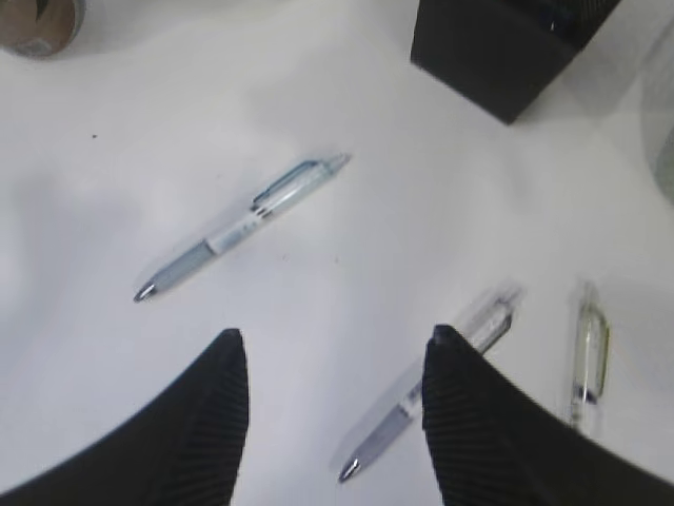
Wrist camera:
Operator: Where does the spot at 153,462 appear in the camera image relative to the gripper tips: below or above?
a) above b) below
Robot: b
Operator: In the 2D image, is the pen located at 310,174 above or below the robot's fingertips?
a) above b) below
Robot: a
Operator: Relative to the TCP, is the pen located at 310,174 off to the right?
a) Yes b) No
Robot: b
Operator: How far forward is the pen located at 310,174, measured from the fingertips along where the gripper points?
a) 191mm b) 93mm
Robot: a
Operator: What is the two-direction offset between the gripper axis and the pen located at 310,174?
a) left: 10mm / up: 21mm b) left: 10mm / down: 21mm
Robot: b
